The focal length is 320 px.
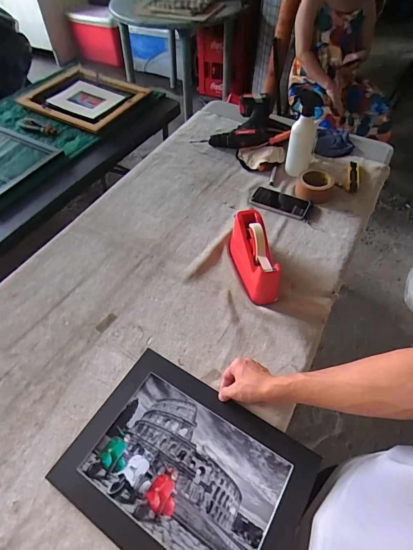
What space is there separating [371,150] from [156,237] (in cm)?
77.4

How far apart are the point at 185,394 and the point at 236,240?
1.236 ft

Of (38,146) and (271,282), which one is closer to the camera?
(271,282)

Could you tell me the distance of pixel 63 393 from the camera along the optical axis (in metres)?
0.617

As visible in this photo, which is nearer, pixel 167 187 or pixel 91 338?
pixel 91 338

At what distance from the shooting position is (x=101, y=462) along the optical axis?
1.768ft

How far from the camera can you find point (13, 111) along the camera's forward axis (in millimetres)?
1252

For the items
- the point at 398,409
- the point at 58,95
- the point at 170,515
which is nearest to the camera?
the point at 398,409

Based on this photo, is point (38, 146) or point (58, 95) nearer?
point (38, 146)

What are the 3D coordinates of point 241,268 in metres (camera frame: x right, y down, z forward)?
(0.083, -0.015, 0.755)

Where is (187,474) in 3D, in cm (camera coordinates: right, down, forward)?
(-3.0, 32.4, 52.5)

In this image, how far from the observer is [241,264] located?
29.79 inches

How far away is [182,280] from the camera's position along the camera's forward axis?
78.0 centimetres

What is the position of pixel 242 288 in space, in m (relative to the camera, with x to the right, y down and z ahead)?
(0.082, 0.032, 0.744)

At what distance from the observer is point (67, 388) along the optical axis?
62.3 centimetres

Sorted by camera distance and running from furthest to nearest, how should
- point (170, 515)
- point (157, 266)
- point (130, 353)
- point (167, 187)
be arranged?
1. point (167, 187)
2. point (157, 266)
3. point (130, 353)
4. point (170, 515)

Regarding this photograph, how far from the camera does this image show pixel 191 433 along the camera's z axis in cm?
56.1

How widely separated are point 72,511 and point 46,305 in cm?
41.3

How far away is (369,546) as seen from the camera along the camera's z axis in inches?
12.74

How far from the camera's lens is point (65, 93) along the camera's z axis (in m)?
1.294

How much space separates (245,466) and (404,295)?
1486 mm

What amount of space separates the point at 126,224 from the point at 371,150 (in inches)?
32.84

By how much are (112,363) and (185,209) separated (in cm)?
47.7
